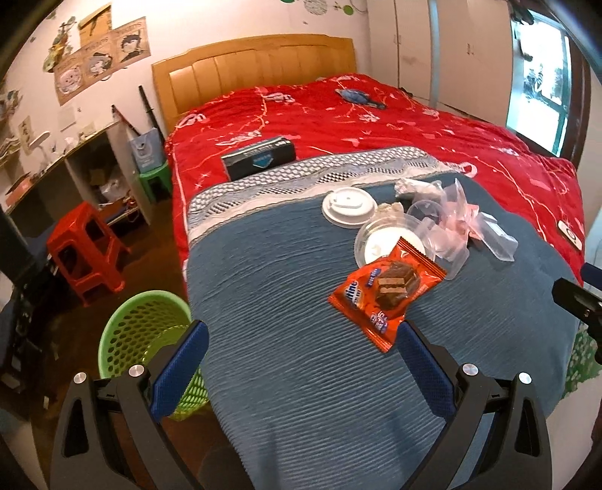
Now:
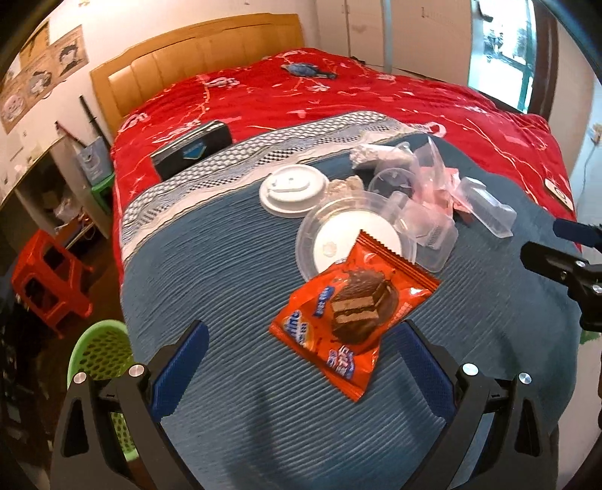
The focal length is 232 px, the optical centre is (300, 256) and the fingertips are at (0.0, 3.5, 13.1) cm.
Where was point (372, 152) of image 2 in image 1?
[412, 185]
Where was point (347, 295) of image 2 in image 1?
[388, 275]
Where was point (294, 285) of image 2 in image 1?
[348, 272]
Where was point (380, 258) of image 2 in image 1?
[411, 255]
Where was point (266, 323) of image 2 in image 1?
[325, 296]
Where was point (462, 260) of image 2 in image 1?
[469, 273]
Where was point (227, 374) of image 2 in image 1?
[287, 331]
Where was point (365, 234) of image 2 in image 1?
[403, 239]
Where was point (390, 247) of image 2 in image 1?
[418, 249]
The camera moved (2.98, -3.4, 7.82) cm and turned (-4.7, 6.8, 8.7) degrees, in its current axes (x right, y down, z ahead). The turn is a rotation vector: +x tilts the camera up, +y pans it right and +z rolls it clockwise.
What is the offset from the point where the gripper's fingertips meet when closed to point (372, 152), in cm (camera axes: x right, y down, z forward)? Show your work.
In image 1: (412, 185)
Lens distortion: too large to triangulate
Estimated depth: about 25.6 cm
Right of the camera: about 8.9 cm
Down from the camera: about -12.8 cm
Offset = (right, down, depth) - fingertips = (8.9, -12.8, 25.6) - (0.0, 3.5, 13.1) = (8.9, -16.3, 12.5) cm
Is that point where the fingertips would close? no
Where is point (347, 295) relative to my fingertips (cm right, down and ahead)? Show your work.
In image 1: (388, 275)
Lens distortion: small
Corrected for the turn = (388, 275) rotated by (4.7, -6.8, -8.7) degrees = (358, 245)
Disparity in y = 245 - 295 = -50 px
Pixels from centre = 245 - 256 = -11 px
Depth = (focal length * move down - pixels from centre * move ahead) / disparity = (232 * (-3.4) - (-11) * 7.82) / (-50) = (-788.8 - (-86.02)) / (-50) = -702.78 / (-50) = 14.1 cm
Right of the camera = (x - centre x) * depth / focal length = (347 - 300) * 14.1 / 232 = 2.9 cm
Down from the camera = (y - centre y) * depth / focal length = (295 - 256) * 14.1 / 232 = 2.4 cm
Offset = (right, down, depth) - fingertips = (2.9, 2.4, 14.1) - (0.0, 3.5, 13.1) = (2.9, -1.1, 1.0) cm
Is that point where the fingertips would close? maybe
